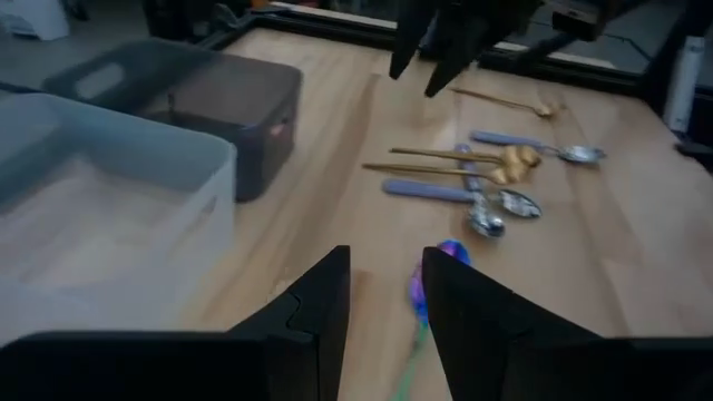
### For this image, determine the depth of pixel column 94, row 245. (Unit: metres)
About 0.275 m.

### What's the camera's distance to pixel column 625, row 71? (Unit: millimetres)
Approximately 688 mm.

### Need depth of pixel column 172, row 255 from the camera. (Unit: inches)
8.5 in.

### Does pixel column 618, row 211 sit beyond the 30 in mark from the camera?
no

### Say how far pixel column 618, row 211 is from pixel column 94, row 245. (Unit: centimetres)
About 50.4 cm.

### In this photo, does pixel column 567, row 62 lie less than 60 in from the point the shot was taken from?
yes

